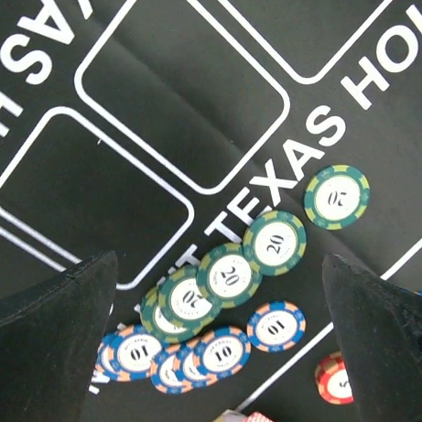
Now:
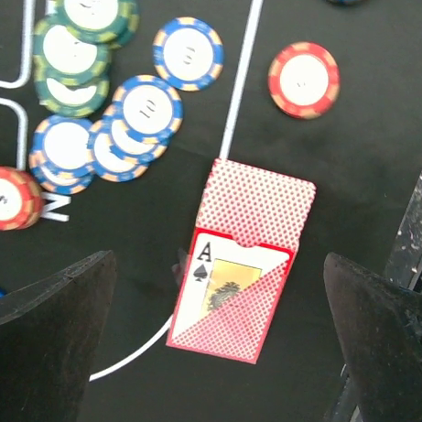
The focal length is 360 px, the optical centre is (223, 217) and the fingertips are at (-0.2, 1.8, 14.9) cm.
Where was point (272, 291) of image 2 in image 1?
out of view
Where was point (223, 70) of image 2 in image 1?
[293, 347]
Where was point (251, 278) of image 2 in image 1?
out of view
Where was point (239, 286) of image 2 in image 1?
out of view
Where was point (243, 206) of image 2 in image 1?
out of view
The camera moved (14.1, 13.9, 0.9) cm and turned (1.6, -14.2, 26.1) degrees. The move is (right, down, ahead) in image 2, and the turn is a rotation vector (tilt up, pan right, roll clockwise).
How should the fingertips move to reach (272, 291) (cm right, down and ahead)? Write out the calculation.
Match in image 1: out of view, so can't triangulate
Depth ≈ 23.5 cm
Right of the camera = (x - centre x) · depth / focal length = (272 - 223) · 23.5 / 360 = 3.2 cm
Down from the camera = (y - centre y) · depth / focal length = (291 - 217) · 23.5 / 360 = 4.8 cm
Offset = (right, down, depth) - fingertips = (3.2, 4.8, 23.5) - (-0.2, 1.8, 14.9) = (3.4, 3.0, 8.6) cm
Between the fingers? no
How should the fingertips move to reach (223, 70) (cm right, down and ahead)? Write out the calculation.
Match in image 1: (293, 347)
Lens distortion: small
With the camera's turn undone = (293, 347) rotated by (-1.6, 14.2, -26.1) degrees = (451, 302)
Parallax in y = 302 - 70 = 232 px
Pixels from centre = 302 - 217 = 85 px
Depth = (focal length · move down - pixels from centre · move ahead) / parallax = (360 · 13.9 - 85 · 0.9) / 232 = (5004 - 76.5) / 232 = 4927.5 / 232 = 21.2 cm
Right of the camera = (x - centre x) · depth / focal length = (223 - 223) · 21.2 / 360 = 0.0 cm
Down from the camera = (y - centre y) · depth / focal length = (70 - 217) · 21.2 / 360 = -8.7 cm
Offset = (right, down, depth) - fingertips = (0.0, -8.7, 21.2) - (-0.2, 1.8, 14.9) = (0.2, -10.5, 6.3) cm
Between the fingers? no
